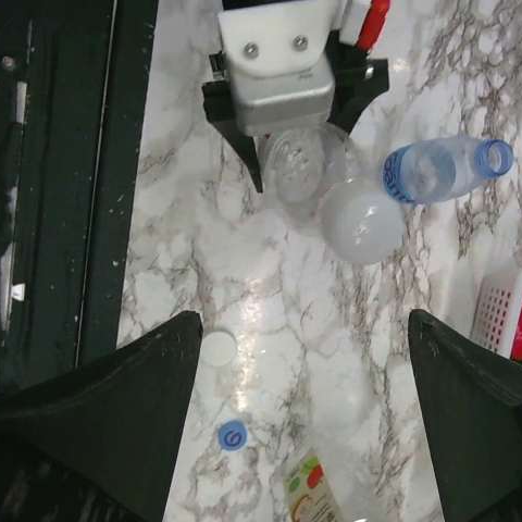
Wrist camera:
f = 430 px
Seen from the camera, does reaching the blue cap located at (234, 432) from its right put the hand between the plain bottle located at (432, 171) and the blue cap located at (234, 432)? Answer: yes
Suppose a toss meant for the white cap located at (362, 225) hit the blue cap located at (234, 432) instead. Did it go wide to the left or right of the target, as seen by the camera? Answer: left
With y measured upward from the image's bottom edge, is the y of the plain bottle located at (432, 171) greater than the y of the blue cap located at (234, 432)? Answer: yes
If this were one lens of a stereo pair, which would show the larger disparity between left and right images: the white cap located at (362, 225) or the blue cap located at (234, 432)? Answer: the white cap
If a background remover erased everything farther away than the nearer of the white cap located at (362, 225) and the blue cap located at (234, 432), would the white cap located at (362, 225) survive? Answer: yes
